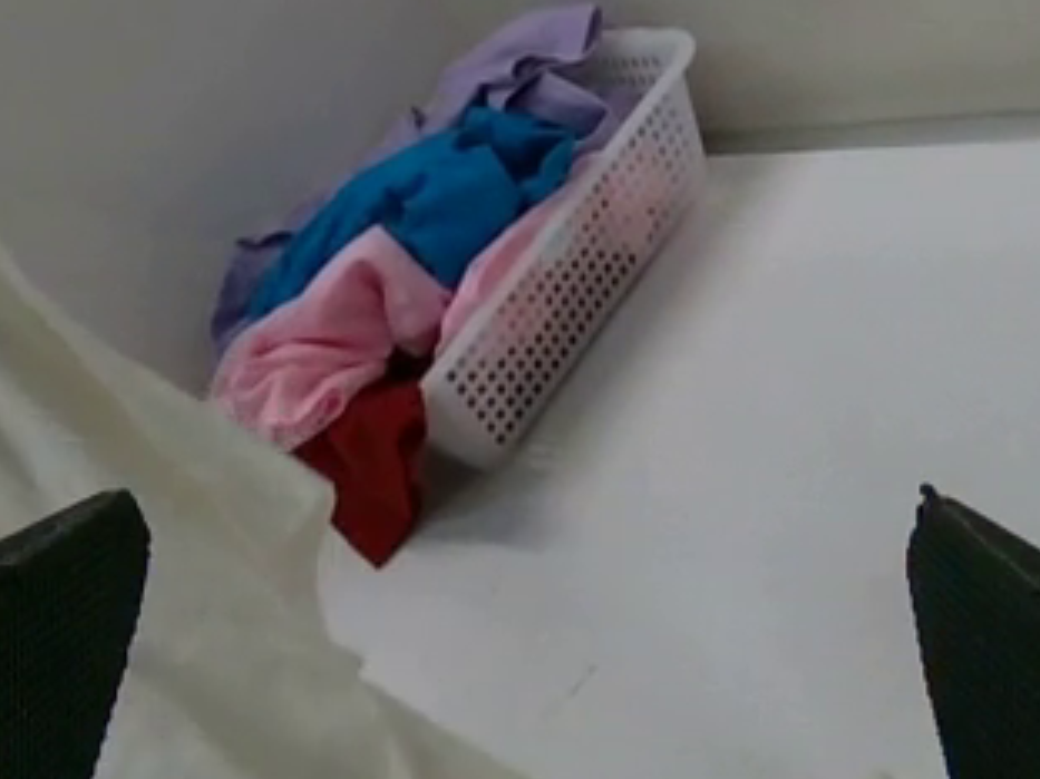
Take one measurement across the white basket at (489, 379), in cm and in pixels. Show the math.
Actual span ≈ 31.3 cm
Opposite edges: (472, 462), (688, 35)
Span in pixels = √((688 − 472)² + (462 − 35)²) = 479 px
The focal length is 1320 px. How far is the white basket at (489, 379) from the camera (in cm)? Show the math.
Distance from the camera = focal length × actual span ÷ span in pixels = 1320 × 31.3 ÷ 479 = 86.3 cm
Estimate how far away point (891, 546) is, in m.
0.632
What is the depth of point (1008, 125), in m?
0.797
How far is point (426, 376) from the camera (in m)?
0.767
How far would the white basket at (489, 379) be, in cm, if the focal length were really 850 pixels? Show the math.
Distance from the camera = focal length × actual span ÷ span in pixels = 850 × 31.3 ÷ 479 = 55.5 cm
